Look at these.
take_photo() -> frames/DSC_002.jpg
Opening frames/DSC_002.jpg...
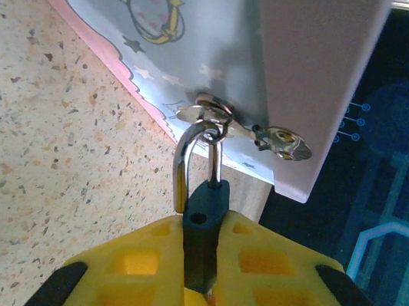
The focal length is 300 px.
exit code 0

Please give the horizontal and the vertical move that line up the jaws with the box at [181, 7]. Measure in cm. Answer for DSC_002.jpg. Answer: 0.4 to the left and 6.7 up
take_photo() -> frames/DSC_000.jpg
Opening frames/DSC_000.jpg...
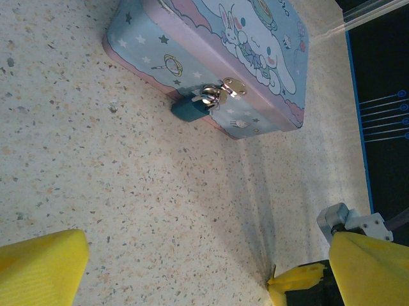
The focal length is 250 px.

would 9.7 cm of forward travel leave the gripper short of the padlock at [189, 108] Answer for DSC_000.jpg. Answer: Yes
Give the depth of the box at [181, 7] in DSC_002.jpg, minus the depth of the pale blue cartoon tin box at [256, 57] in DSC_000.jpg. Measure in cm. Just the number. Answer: -14.0
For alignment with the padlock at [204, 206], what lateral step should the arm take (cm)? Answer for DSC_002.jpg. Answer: 0.1 to the right
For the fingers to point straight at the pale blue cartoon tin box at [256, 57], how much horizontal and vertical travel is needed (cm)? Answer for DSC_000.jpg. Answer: 3.6 to the right and 5.1 up
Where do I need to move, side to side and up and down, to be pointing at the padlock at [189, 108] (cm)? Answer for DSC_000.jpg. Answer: 1.6 to the left and 1.0 up
